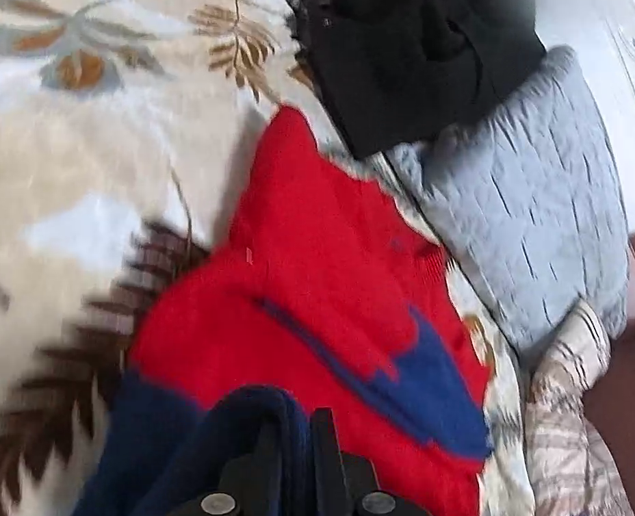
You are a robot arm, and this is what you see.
the spot at pixel [161, 175] further than 9 centimeters from cam
(Y/N)
Y
Give the range difference of the black garment at [420, 14] relative to the small red sweater at [317, 274].
16.8 centimeters
Relative to the camera, is the spot at pixel [555, 256] nearer than the spot at pixel [277, 446]? (Y/N)
N
From where this photo was taken, how far away is the grey quilted pillow at [542, 192]?
56.0 centimeters
What distance is the spot at pixel [413, 224] from the camera at?
52.3 centimeters
Which one is less deep in the scene, the spot at pixel [377, 42] or the spot at pixel [410, 338]?
the spot at pixel [410, 338]
